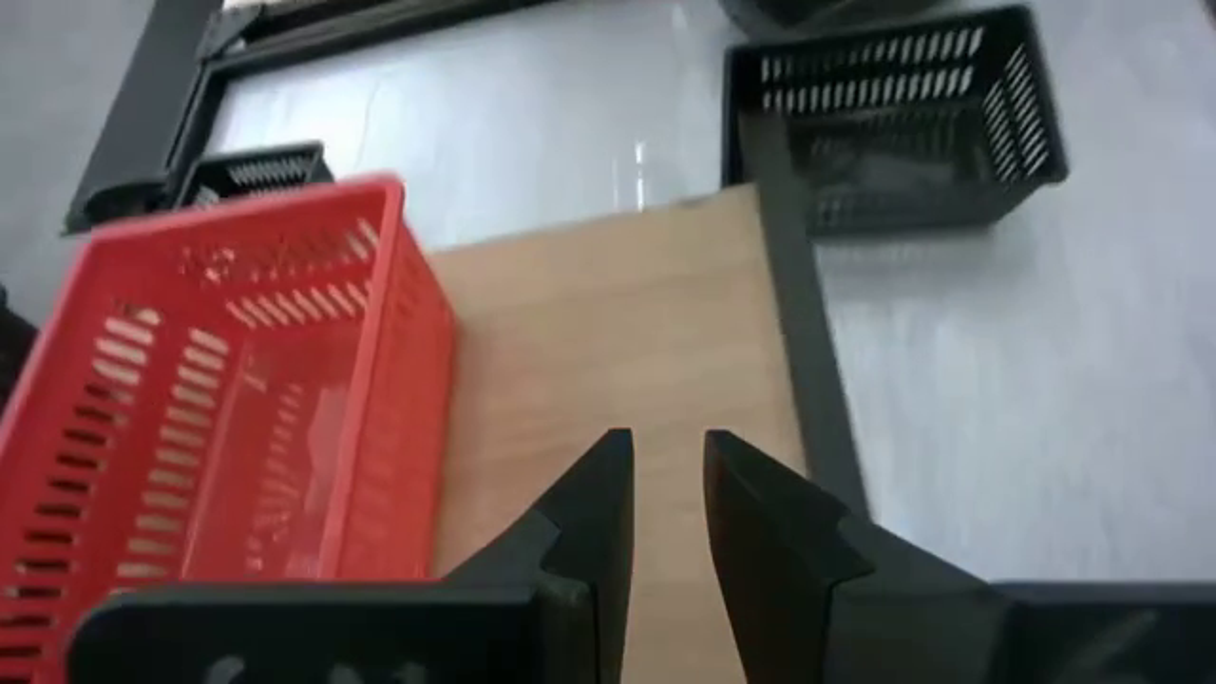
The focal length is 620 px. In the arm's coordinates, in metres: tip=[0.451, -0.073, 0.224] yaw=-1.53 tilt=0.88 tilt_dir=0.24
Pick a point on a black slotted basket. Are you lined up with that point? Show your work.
Black slotted basket: at (914, 105)
Spot straight below the gripper: (741, 600)
Gap right in the picture ~ 0.132 m
Gap up in the picture ~ 0.269 m
Picture right, in the arm's axes = (cos(yaw), sin(yaw)) = (cos(-1.53), sin(-1.53)) = (0.041, -0.999)
Picture up, in the arm's axes = (-sin(yaw), cos(yaw)) = (0.999, 0.041)
Move = gap right * picture right + gap up * picture up = 0.132 * (0.041, -0.999) + 0.269 * (0.999, 0.041) = (0.274, -0.121) m
Goal = tip + move = (0.451, -0.073) + (0.274, -0.121) = (0.725, -0.194) m
Distance to move = sqrt(0.274**2 + (-0.121)**2) = 0.300 m
Lined up (within 0.02 m)? 0.300 >= 0.02, so no
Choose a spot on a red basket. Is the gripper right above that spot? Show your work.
Red basket: at (225, 420)
Spot straight below the gripper: (741, 600)
Gap right in the picture ~ -0.171 m
Gap up in the picture ~ 0.048 m
Picture right, in the arm's axes = (cos(yaw), sin(yaw)) = (cos(-1.53), sin(-1.53)) = (0.041, -0.999)
Picture up, in the arm's axes = (-sin(yaw), cos(yaw)) = (0.999, 0.041)
Move = gap right * picture right + gap up * picture up = -0.171 * (0.041, -0.999) + 0.048 * (0.999, 0.041) = (0.041, 0.173) m
Goal = tip + move = (0.451, -0.073) + (0.041, 0.173) = (0.492, 0.100) m
Distance to move = sqrt(0.041**2 + 0.173**2) = 0.178 m
Lined up (within 0.02 m)? 0.178 >= 0.02, so no
